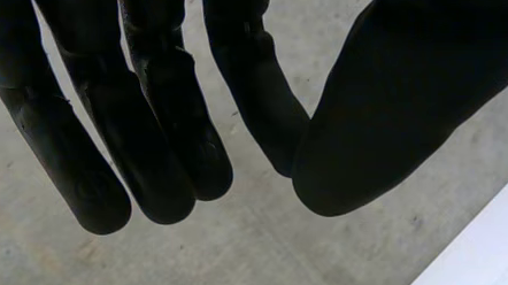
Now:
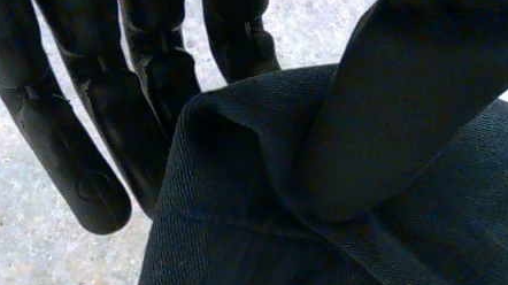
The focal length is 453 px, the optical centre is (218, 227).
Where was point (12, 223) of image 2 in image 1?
[111, 267]
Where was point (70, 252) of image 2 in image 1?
out of view
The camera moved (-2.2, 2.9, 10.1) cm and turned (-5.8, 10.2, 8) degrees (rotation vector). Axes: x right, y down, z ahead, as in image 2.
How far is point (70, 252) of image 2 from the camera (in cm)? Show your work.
Match in image 1: out of view, so can't triangulate
Estimated depth ≈ 58.5 cm
